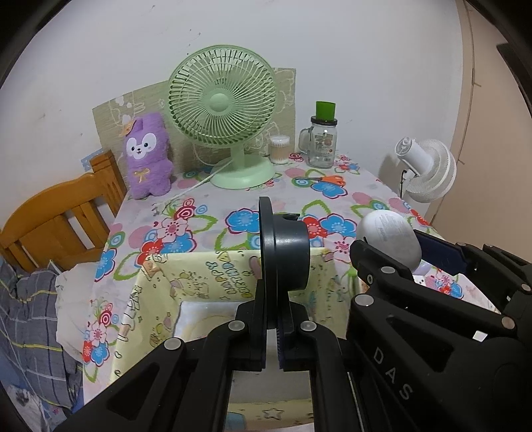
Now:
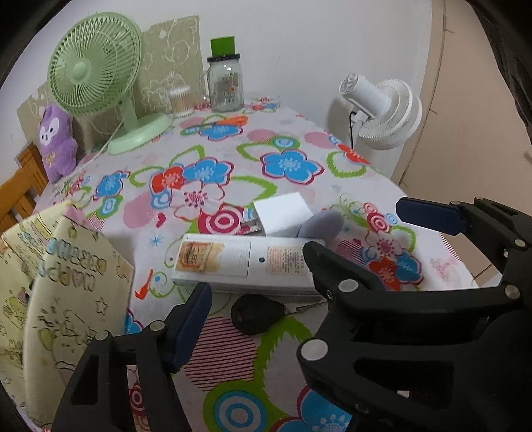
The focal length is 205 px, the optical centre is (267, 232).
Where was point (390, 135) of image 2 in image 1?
[432, 192]
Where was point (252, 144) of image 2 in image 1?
[360, 206]
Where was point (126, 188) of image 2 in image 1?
hidden
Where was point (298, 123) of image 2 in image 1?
[380, 188]
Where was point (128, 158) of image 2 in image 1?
[248, 197]
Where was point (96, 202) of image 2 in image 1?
[237, 236]
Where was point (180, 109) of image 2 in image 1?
[278, 156]
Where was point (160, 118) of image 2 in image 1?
[265, 163]
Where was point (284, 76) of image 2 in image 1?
[354, 135]
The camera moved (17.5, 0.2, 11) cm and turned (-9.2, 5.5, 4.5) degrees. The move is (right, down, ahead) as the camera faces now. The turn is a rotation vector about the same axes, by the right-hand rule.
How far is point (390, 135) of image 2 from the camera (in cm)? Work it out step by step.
Same point in image 1: (432, 192)
Lens distortion: too large to triangulate
Estimated depth ≈ 48.5 cm
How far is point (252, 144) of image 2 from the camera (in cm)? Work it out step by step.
Same point in image 1: (360, 206)
Lens distortion: too large to triangulate
Estimated depth ≈ 29.5 cm
